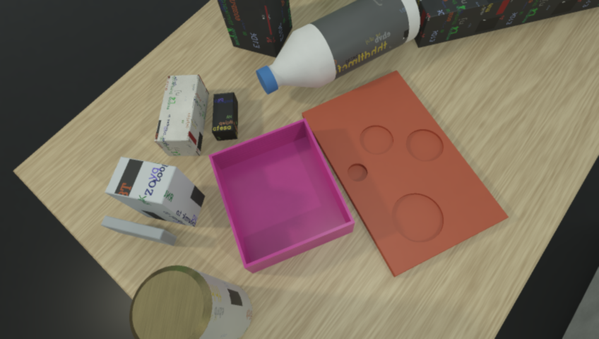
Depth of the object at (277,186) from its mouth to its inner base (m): 0.035 m
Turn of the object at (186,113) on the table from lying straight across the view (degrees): 89°
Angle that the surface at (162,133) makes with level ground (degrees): 0°
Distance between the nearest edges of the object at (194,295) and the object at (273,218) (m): 0.017 m
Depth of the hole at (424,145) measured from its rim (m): 0.003 m
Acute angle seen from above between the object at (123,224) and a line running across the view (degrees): 14°
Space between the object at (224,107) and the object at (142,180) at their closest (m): 0.068 m
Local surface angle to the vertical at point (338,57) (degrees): 30°
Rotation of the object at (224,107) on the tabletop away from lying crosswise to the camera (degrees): 87°
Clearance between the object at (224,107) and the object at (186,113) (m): 0.014 m
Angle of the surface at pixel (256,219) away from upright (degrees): 90°
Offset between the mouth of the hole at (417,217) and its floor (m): 0.003 m
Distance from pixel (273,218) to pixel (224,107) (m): 0.143 m
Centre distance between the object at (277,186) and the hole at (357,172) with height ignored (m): 0.086 m
